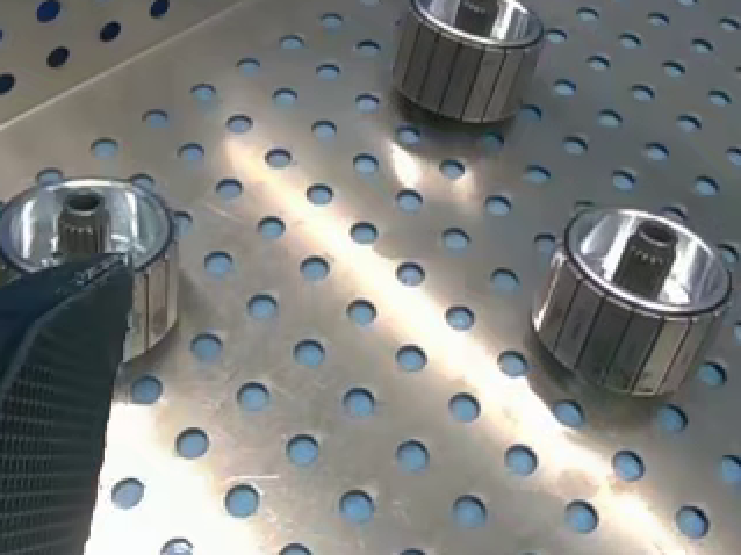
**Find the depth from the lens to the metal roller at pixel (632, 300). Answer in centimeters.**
19 centimeters, roughly.

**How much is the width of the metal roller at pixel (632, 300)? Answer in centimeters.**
roughly 4 centimeters

